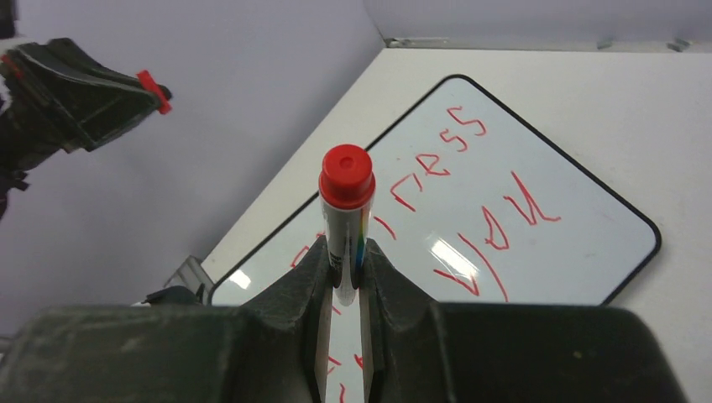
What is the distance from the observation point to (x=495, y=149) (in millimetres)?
419

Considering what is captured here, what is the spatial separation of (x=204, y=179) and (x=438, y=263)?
2.015 feet

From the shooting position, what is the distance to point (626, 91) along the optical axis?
517 mm

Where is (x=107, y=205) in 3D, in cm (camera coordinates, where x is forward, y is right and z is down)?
(71.4, -48.7, 0.8)

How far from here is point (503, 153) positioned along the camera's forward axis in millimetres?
417

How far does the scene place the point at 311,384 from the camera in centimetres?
7.1

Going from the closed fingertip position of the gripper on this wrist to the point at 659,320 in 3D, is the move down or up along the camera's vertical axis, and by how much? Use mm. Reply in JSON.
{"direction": "down", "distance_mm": 98}

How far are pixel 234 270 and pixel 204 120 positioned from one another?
0.47m

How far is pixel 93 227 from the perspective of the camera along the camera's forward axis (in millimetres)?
710

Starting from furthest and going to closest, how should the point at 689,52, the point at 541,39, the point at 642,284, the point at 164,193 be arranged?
the point at 164,193
the point at 541,39
the point at 689,52
the point at 642,284

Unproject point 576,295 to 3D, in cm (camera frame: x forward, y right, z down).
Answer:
(36.6, 22.7, 9.6)

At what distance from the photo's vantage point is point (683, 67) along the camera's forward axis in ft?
1.62

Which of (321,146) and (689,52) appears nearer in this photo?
(689,52)

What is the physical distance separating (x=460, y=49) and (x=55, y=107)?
716 millimetres

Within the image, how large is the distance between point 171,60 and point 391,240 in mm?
590

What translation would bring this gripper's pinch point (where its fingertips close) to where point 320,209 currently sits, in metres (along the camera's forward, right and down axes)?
(0.281, -0.036, -0.008)

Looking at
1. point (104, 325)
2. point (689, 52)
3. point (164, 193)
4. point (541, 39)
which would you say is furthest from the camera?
point (164, 193)

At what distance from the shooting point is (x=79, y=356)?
0.03 meters

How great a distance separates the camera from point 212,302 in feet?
1.36

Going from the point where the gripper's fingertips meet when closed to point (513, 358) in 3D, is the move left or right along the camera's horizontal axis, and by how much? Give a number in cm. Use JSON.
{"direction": "right", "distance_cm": 1.7}

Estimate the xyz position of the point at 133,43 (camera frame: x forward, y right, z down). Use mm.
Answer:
(659, -401, -289)

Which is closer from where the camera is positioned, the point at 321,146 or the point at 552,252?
the point at 552,252

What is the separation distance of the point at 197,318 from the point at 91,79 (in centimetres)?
39.6

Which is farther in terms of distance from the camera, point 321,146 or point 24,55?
point 321,146

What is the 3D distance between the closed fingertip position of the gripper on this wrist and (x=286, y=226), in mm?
292

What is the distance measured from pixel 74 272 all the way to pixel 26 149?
0.45m

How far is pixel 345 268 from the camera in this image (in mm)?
109
